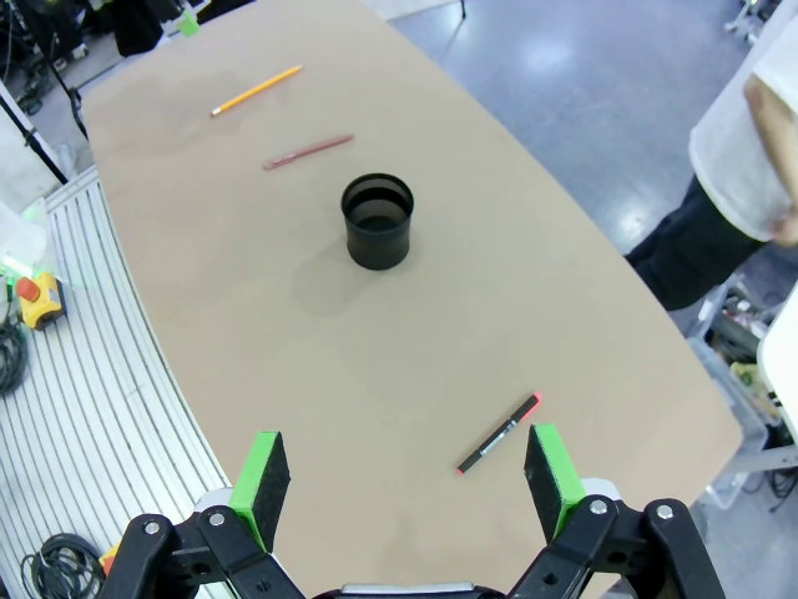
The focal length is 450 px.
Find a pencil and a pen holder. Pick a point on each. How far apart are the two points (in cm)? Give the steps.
Pencil: pixel (276, 80), depth ≈ 69.6 cm
Pen holder: pixel (375, 202), depth ≈ 55.4 cm
Gap across the image ≈ 32.1 cm
Depth gap = 69.6 - 55.4 = 14.2 cm
Straight-line distance = sqrt(gap across the image^2 + depth gap^2) = sqrt(32.1^2 + 14.2^2) = 35.1 cm
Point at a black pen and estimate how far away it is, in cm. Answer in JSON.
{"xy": [533, 402], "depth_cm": 52.0}
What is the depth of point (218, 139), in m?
0.654
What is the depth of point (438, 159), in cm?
64.7
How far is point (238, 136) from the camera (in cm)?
65.6
